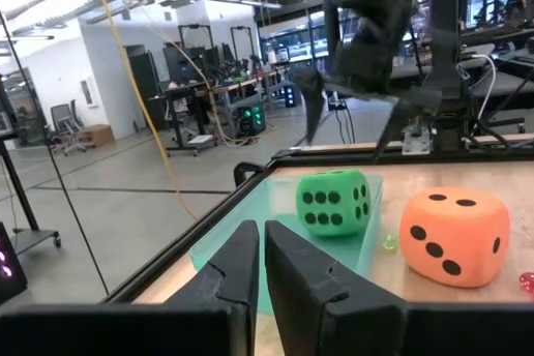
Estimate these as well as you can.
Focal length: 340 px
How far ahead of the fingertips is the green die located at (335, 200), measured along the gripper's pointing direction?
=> approximately 313 millimeters
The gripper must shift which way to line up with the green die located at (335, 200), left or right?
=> right
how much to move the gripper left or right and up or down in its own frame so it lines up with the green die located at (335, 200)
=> right: 131 millimeters; down: 131 millimeters
